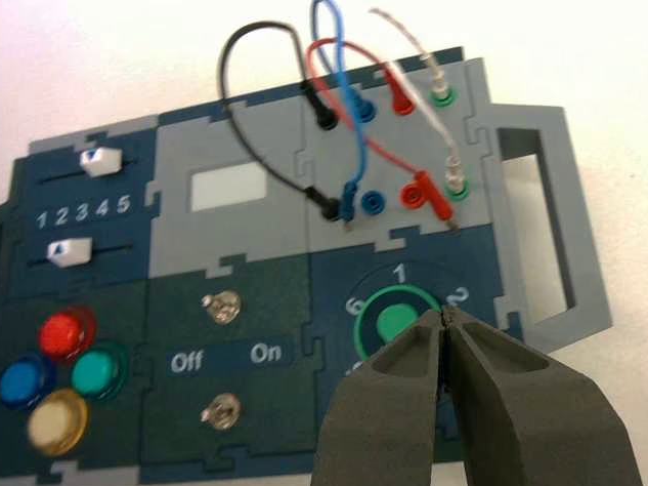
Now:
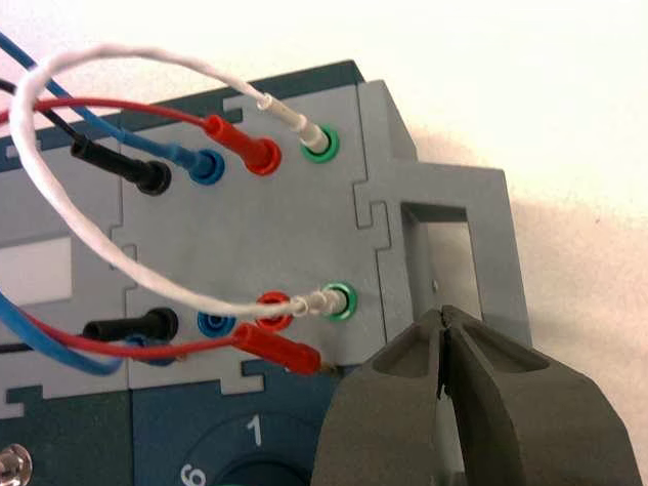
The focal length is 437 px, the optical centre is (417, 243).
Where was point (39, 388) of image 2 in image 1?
[244, 255]
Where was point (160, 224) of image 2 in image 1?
[333, 147]
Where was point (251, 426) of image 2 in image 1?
[397, 270]
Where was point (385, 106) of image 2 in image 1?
[483, 73]
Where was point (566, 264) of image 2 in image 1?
[606, 207]
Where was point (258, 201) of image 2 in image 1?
[402, 131]
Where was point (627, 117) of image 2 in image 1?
out of view
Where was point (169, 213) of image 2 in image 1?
[337, 141]
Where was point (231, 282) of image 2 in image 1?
[383, 181]
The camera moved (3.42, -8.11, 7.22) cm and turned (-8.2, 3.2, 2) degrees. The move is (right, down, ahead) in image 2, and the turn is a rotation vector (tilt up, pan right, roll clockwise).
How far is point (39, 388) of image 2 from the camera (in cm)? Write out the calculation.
In image 1: (244, 255)
Lens distortion: small
With the camera's turn undone = (244, 255) rotated by (8.2, -3.2, -2) degrees = (213, 198)
Disparity in y = 198 - 388 = -190 px
Pixels from centre = 198 - 243 = -45 px
Depth = (focal length * move down - pixels from centre * move ahead) / disparity = (437 * (-8.11) - (-45) * 7.22) / (-190) = (-3544.07 - (-324.9)) / (-190) = -3219.17 / (-190) = 16.9 cm
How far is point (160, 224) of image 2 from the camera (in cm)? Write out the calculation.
In image 1: (333, 147)
Lens distortion: small
With the camera's turn undone = (333, 147) rotated by (8.2, -3.2, -2) degrees = (298, 81)
Disparity in y = 81 - 224 = -143 px
Pixels from centre = 81 - 243 = -162 px
Depth = (focal length * move down - pixels from centre * move ahead) / disparity = (437 * (-8.11) - (-162) * 7.22) / (-143) = (-3544.07 - (-1169.64)) / (-143) = -2374.43 / (-143) = 16.6 cm
